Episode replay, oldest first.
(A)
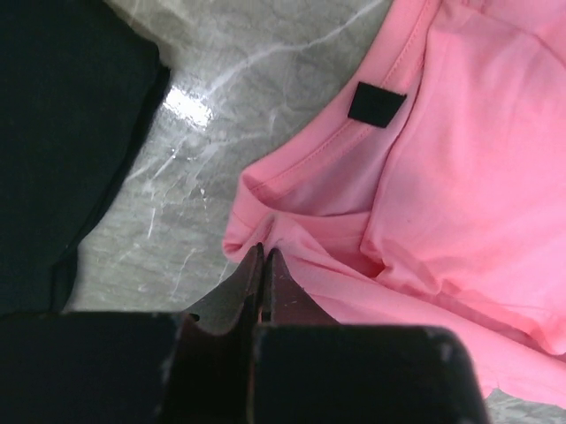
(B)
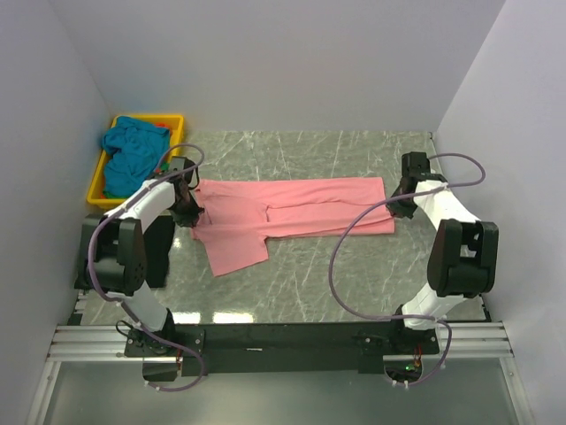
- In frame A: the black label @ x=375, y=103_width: 0.8 inches
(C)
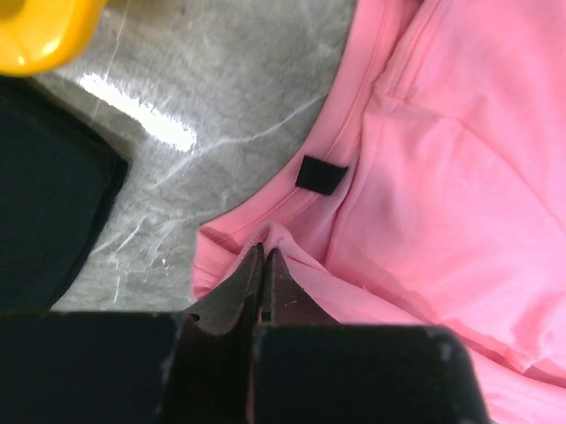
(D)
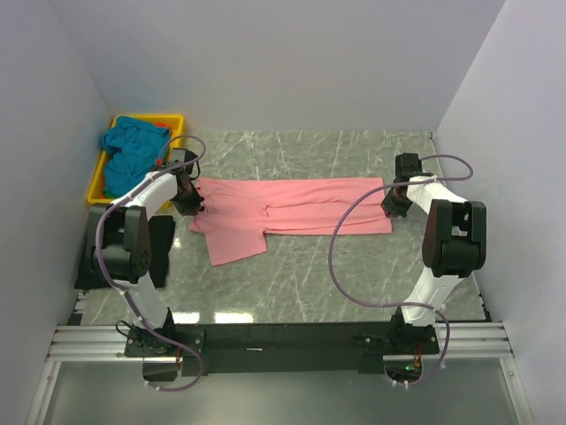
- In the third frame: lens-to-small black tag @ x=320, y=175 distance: 6.7 inches
